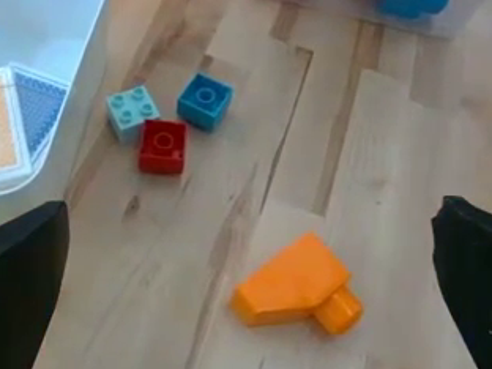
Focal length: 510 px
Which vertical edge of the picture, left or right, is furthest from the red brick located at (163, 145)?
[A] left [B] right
[B]

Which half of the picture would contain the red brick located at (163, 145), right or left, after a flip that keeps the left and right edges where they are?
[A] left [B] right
[A]

